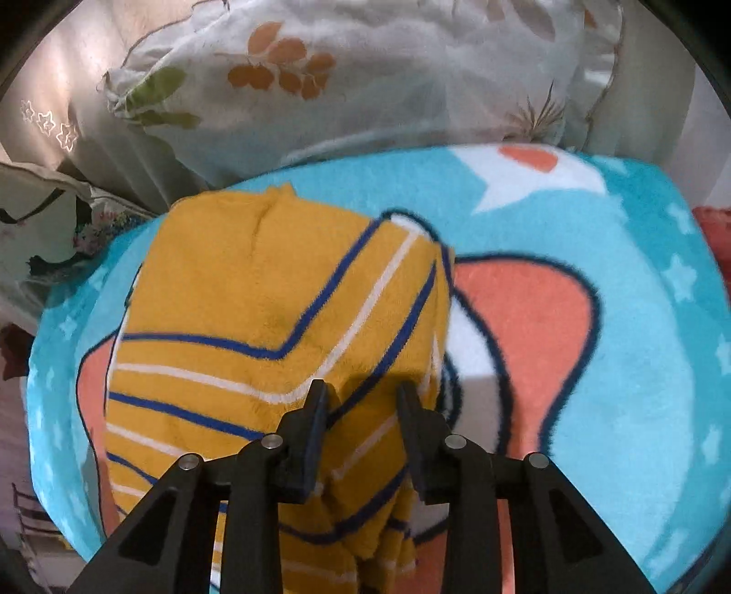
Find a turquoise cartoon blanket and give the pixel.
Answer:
(616, 297)

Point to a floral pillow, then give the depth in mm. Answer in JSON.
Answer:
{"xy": [365, 92], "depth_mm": 167}

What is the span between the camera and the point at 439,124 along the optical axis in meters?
0.198

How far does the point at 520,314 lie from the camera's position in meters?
0.152

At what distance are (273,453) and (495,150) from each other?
0.277 metres

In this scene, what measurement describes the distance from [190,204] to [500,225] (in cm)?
24.8

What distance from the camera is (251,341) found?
0.130 metres

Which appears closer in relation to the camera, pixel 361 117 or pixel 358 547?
pixel 358 547

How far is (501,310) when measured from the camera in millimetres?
156

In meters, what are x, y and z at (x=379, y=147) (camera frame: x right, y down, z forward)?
(0.017, -0.153, 0.225)

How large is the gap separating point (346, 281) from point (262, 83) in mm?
176

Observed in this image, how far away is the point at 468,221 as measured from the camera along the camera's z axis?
0.184 m

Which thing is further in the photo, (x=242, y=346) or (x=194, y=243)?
(x=194, y=243)

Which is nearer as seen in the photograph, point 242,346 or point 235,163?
point 242,346

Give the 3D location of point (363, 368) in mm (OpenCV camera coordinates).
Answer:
(1, 22, 117)

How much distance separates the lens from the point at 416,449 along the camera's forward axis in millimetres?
78

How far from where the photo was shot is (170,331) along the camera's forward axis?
0.453 feet

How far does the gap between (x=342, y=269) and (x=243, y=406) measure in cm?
8.0

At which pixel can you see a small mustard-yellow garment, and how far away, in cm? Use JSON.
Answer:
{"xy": [256, 297], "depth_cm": 13.9}

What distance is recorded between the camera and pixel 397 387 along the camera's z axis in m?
0.112
